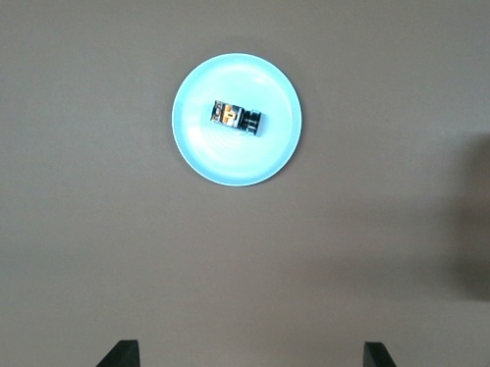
The actual distance between the plate near (243, 161) and the switch near (238, 117) is close to 2.7 inches.
The plate near (243, 161) measures 7.4 inches across.
The depth at the plate near (243, 161) is 22.2 inches.
The depth at the switch near (238, 117) is 20.5 inches.
